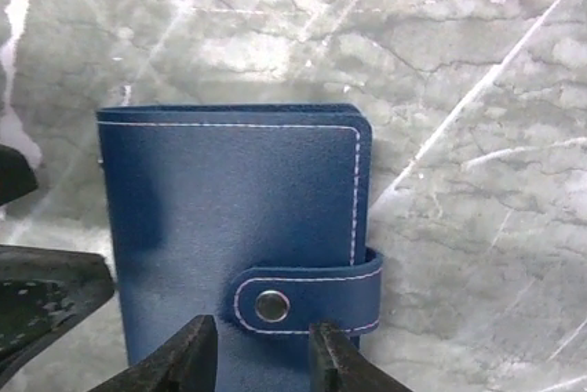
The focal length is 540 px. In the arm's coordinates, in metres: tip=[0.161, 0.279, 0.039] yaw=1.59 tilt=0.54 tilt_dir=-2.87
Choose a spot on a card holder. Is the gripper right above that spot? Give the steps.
Card holder: at (237, 204)
Going straight down, the gripper lands at: (274, 317)
Offset right in the picture ≈ -0.011 m
Offset up in the picture ≈ 0.030 m
Picture right, in the arm's axes = (cos(yaw), sin(yaw)) = (cos(1.59), sin(1.59)) = (-0.019, 1.000)
Picture up, in the arm's axes = (-sin(yaw), cos(yaw)) = (-1.000, -0.019)
Move = offset right × picture right + offset up × picture up = -0.011 × (-0.019, 1.000) + 0.030 × (-1.000, -0.019) = (-0.030, -0.012) m
Target = tip + move = (0.161, 0.279) + (-0.030, -0.012) = (0.131, 0.267) m
Distance to move = √((-0.030)² + (-0.012)²) = 0.032 m
Lined up (within 0.02 m)? 0.032 ≥ 0.02, so no
